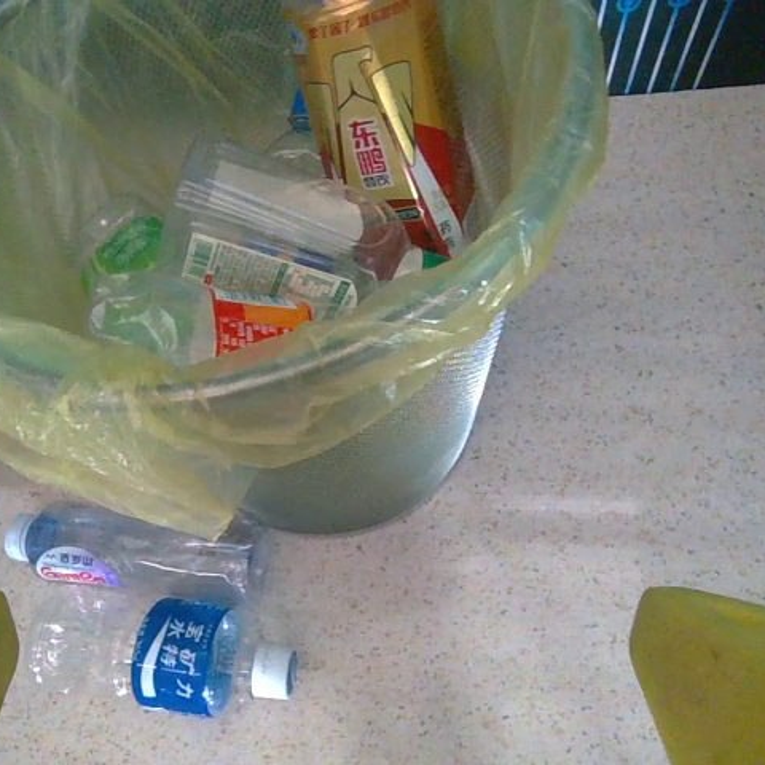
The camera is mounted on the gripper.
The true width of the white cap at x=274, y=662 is 2.5 cm.
